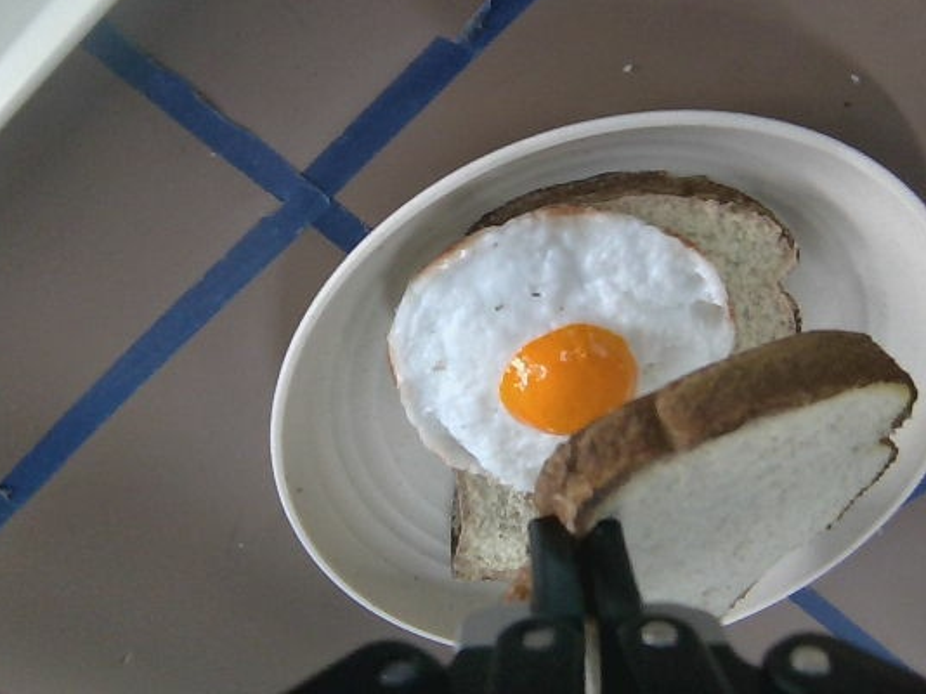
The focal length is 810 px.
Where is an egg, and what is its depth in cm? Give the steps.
Location: (564, 311)
Opposite edges: (414, 422), (679, 239)
Span in pixels = √((679 - 414)² + (422 - 239)²) = 322 px
Real span ≈ 8.5 cm
Depth = focal length · real span / span in pixels = 810 · 8.5 / 322 = 21.4 cm
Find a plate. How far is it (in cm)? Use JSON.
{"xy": [363, 490], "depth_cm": 24.3}
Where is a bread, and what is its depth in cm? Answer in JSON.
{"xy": [722, 469], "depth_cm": 16.1}
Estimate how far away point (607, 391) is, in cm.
20.9
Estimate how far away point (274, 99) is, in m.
0.192
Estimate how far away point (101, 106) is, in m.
0.187
